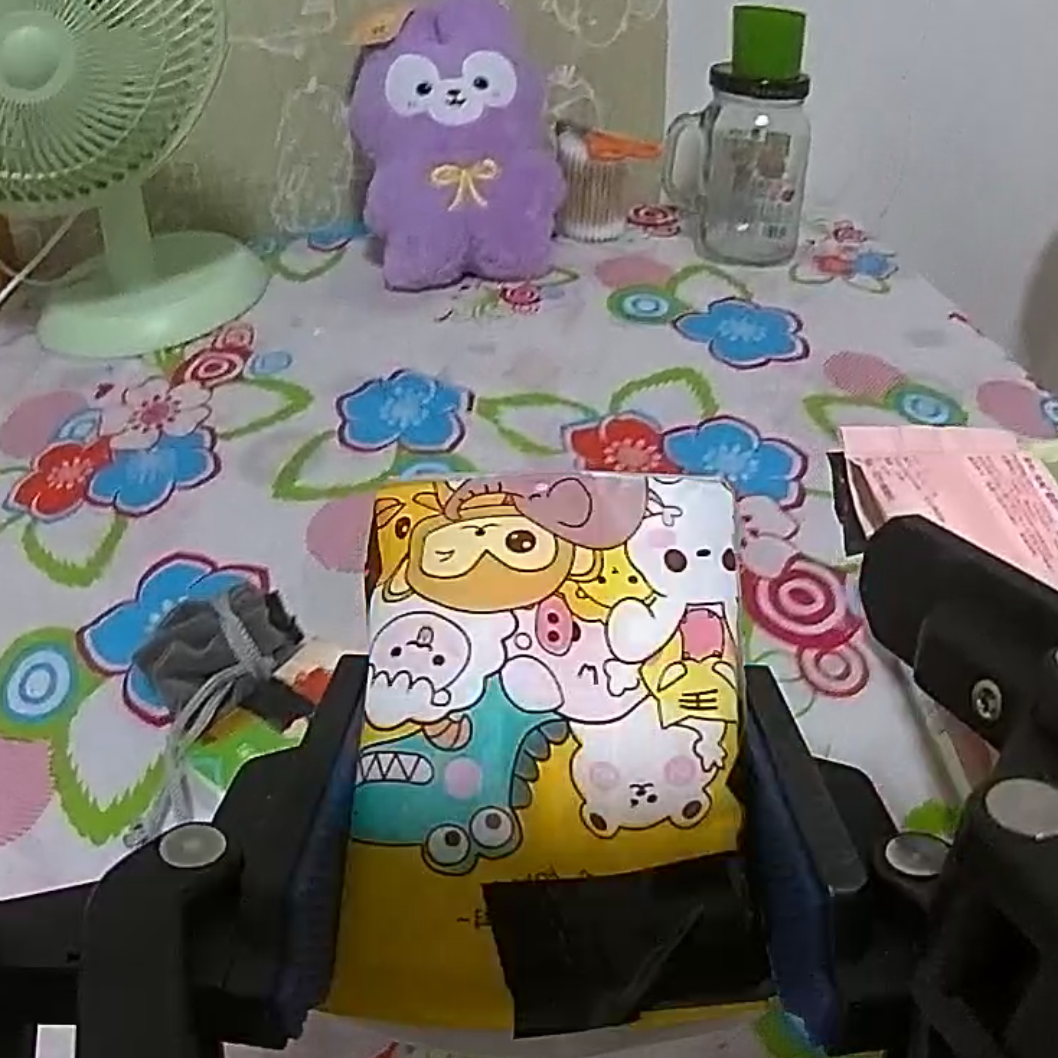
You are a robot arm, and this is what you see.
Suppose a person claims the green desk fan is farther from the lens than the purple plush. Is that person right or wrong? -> Wrong.
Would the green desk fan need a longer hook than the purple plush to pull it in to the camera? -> No.
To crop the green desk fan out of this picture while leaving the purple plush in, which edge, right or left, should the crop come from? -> Left.
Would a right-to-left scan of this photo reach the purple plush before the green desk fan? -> Yes.
